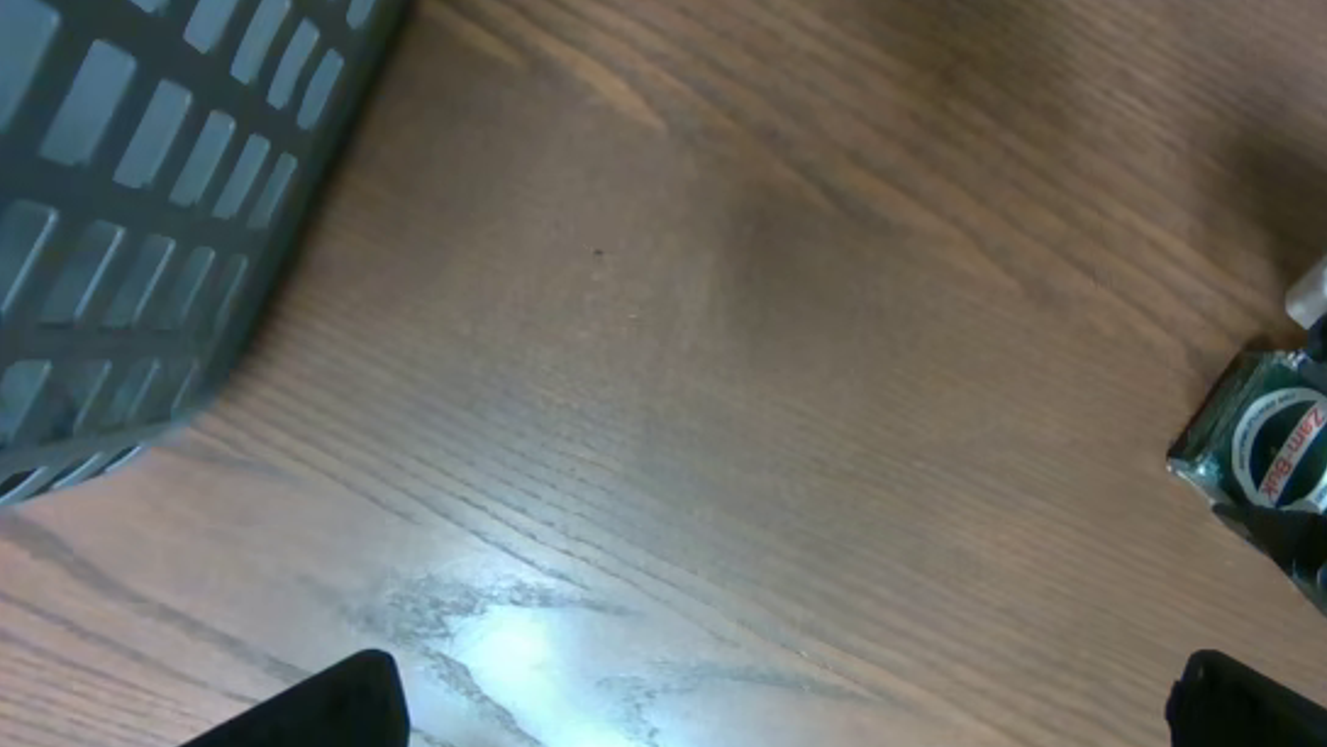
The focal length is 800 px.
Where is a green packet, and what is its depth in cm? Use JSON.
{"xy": [1272, 450], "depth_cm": 32.3}
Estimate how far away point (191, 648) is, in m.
0.30
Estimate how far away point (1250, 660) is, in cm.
35.8
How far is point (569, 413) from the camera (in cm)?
31.5
